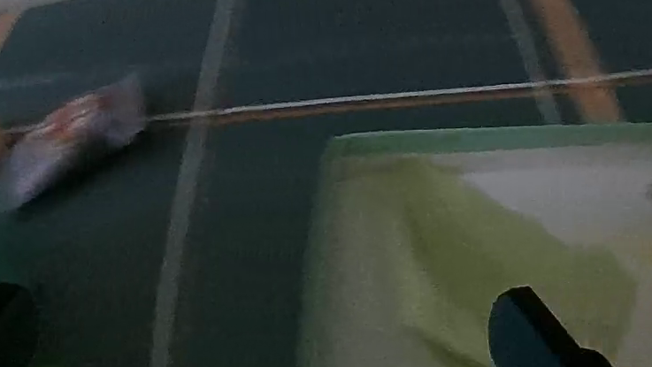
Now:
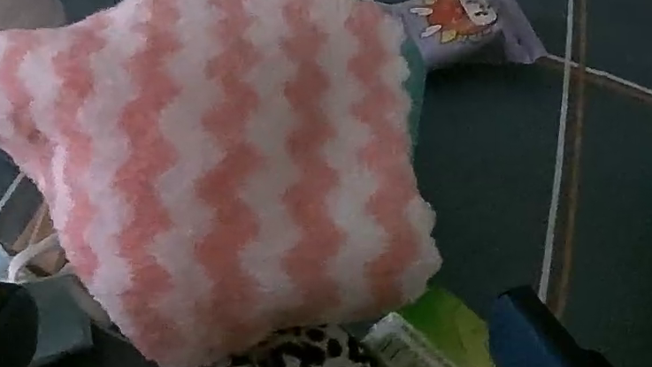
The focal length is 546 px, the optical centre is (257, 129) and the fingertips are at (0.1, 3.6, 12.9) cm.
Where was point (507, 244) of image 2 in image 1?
[128, 326]
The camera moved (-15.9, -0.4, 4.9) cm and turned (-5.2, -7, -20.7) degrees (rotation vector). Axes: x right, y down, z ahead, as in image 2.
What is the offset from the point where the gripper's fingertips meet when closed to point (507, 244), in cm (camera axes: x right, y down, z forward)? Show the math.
In image 1: (128, 326)
Lens distortion: too large to triangulate
Estimated depth ≈ 20.7 cm
Right of the camera ≈ 10.4 cm
Down from the camera ≈ 4.8 cm
From the fingertips = (right, down, depth) - fingertips = (10.4, 4.8, 20.7) - (0.1, 3.6, 12.9) = (10.3, 1.2, 7.8) cm
Between the fingers? no
